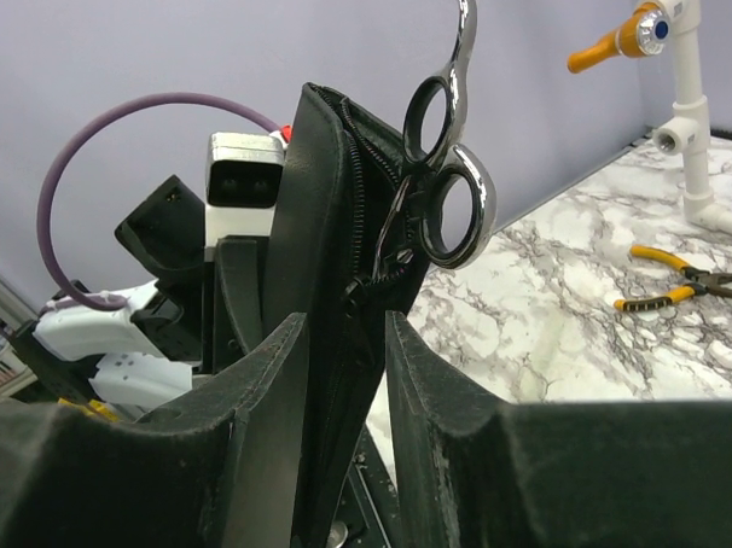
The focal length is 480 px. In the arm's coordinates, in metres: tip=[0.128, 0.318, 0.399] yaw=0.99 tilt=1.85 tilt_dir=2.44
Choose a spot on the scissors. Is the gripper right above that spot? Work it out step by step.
Scissors: pixel (431, 173)
Where the gripper would land: (353, 338)
Offset right in the image ~ 0.041 m
Offset up in the image ~ -0.001 m
Image right, in the arm's axes = (cos(yaw), sin(yaw)) = (cos(0.99), sin(0.99)) = (0.549, 0.836)
Image up, in the arm's axes = (-sin(yaw), cos(yaw)) = (-0.836, 0.549)
Move = offset right * image right + offset up * image up = 0.041 * (0.549, 0.836) + (-0.001) * (-0.836, 0.549) = (0.023, 0.034) m
Target = tip + move = (0.128, 0.318) + (0.023, 0.034) = (0.151, 0.352) m
Length of the move = sqrt(0.023**2 + 0.034**2) = 0.041 m
Lined up (within 0.02 m)? 0.041 >= 0.02, so no
